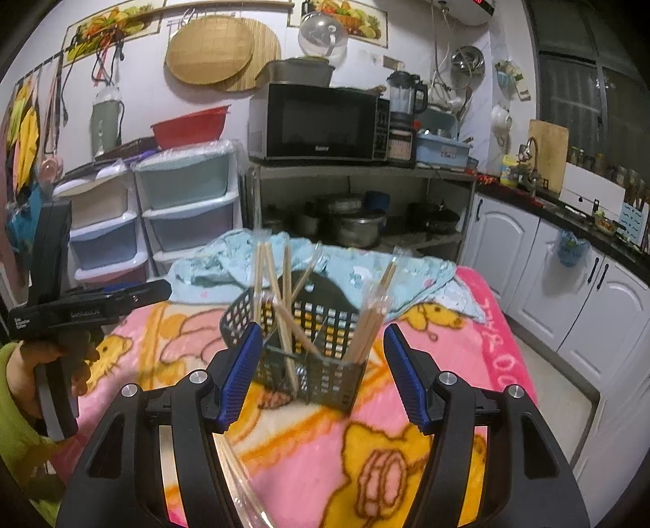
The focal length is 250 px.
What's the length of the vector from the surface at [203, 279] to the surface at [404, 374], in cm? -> 51.9 centimeters
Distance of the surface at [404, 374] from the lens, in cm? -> 9.2 centimeters
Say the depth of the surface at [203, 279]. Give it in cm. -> 51.5 centimeters
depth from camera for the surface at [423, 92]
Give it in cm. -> 81.4 centimeters
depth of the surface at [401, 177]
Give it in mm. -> 1391 millimeters
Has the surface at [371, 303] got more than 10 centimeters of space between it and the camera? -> yes
